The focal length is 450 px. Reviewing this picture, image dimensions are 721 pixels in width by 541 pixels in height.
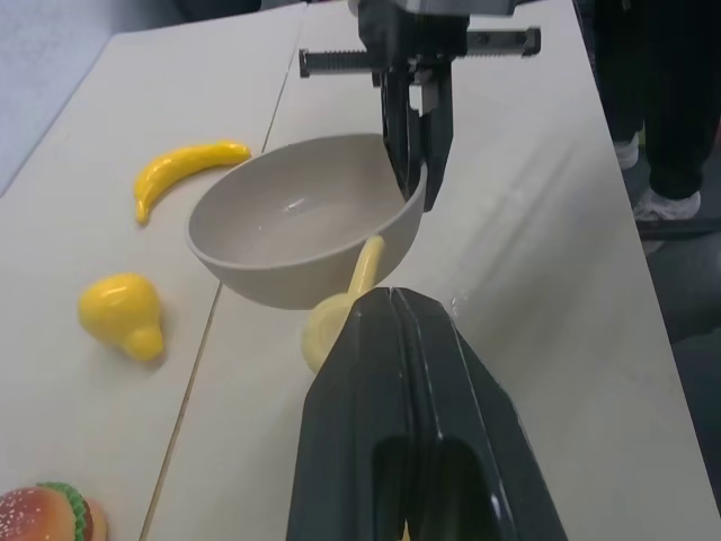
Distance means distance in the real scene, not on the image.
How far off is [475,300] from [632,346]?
0.11 meters

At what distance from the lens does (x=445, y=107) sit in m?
0.22

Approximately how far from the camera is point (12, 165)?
24.44 inches

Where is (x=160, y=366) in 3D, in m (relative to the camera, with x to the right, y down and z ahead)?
(-0.159, 0.075, 0.352)

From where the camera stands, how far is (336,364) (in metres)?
0.07

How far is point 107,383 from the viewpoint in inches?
13.95

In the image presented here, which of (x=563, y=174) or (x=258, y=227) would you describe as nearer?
(x=258, y=227)

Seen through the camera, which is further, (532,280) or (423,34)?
(532,280)

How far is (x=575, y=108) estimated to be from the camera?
445mm

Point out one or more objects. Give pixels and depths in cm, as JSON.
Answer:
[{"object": "yellow toy banana", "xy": [184, 168], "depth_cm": 47.9}, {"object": "small yellow toy pear", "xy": [119, 315], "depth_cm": 34.2}]

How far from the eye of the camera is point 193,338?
14.16 inches

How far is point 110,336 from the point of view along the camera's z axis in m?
0.35

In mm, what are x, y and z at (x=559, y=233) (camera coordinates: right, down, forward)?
(168, -33, 373)

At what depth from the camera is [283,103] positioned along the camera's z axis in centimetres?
53.7

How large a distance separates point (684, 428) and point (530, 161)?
0.26 metres

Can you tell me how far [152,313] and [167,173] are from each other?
7.34 inches

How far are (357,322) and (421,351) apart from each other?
0.041 ft

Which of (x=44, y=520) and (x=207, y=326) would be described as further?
(x=207, y=326)
